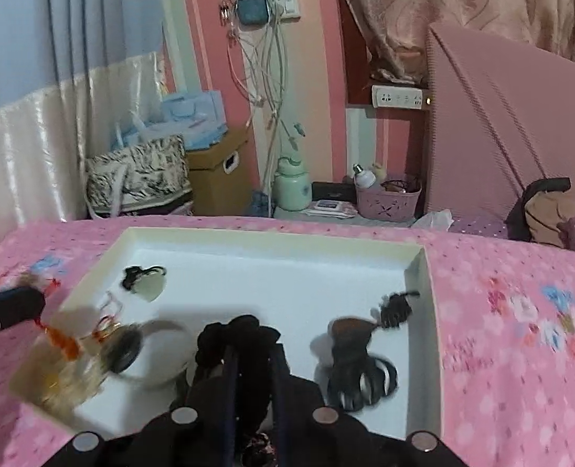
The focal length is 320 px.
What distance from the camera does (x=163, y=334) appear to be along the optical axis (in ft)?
0.853

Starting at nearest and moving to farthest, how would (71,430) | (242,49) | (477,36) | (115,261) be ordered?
(71,430) < (115,261) < (477,36) < (242,49)

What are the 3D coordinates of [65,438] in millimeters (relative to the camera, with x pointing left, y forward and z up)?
(171, 170, -157)

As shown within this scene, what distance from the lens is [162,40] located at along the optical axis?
83.6 centimetres

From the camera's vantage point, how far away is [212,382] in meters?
0.088

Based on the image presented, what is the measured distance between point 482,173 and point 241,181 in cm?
70.6

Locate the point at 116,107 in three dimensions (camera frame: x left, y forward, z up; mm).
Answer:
(455, 756, 363)

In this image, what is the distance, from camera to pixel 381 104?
819mm

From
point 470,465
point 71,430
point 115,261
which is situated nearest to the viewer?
point 470,465

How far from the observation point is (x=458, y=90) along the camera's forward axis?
26.99 inches

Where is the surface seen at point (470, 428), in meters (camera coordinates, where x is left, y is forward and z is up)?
(-0.132, 0.167, -0.128)

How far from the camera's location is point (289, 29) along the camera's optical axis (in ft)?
2.555

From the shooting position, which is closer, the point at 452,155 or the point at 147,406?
the point at 147,406

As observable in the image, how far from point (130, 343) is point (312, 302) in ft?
0.525

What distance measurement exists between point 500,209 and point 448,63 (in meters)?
0.418

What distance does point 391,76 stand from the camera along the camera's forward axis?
805 mm

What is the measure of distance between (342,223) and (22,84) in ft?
2.805

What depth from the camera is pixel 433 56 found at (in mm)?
673

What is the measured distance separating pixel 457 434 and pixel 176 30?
1.100 m

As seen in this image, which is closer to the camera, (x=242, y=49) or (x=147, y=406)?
(x=147, y=406)

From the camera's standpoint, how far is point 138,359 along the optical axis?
23.6 centimetres

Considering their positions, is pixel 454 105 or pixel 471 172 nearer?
pixel 454 105

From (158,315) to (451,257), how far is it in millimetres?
302
